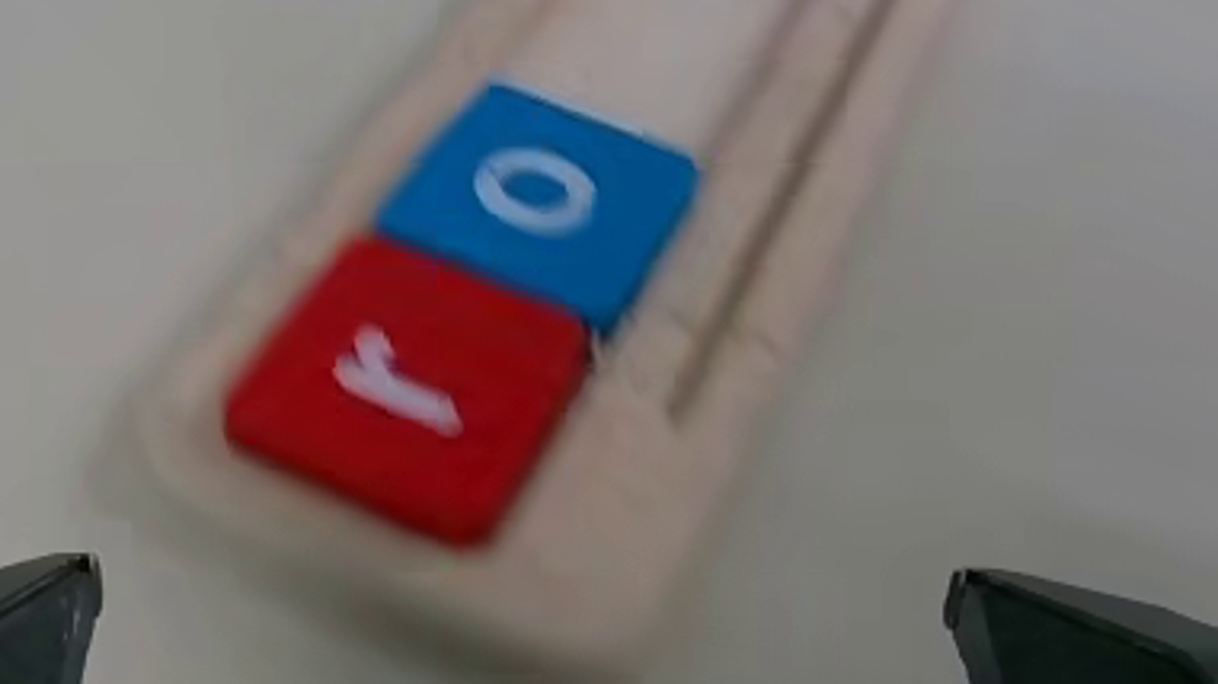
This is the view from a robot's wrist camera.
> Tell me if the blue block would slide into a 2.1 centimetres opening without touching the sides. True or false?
False
